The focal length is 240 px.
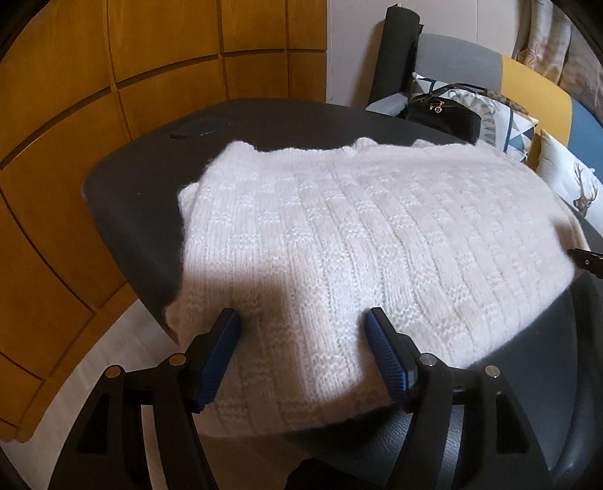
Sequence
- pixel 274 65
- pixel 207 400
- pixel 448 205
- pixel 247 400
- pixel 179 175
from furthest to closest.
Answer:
1. pixel 274 65
2. pixel 179 175
3. pixel 448 205
4. pixel 247 400
5. pixel 207 400

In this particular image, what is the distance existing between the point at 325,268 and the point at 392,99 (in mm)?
826

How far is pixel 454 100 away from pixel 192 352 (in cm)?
96.9

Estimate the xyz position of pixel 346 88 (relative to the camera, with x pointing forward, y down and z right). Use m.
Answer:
(1.154, -0.908, 0.264)

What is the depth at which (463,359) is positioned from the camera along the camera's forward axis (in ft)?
0.299

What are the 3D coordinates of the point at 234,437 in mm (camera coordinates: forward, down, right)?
(85, 94, -33)

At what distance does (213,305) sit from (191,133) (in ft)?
1.472

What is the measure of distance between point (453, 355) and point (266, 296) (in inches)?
3.89

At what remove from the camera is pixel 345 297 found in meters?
0.109

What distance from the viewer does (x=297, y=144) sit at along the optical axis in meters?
0.329

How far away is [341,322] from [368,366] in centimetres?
2.4

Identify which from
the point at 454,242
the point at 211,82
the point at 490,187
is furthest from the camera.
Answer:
the point at 211,82

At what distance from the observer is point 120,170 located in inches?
12.88

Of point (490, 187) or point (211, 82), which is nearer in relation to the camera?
point (490, 187)

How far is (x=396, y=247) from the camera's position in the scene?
0.123 meters

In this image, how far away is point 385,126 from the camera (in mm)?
399

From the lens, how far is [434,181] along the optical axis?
174 mm

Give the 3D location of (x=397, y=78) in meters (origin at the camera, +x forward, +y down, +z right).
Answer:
(0.809, -0.745, 0.426)

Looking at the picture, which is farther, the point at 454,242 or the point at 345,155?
the point at 345,155

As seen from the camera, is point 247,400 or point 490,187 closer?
point 247,400

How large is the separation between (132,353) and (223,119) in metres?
0.732

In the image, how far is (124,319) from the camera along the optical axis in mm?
645

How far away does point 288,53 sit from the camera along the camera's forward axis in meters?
0.824
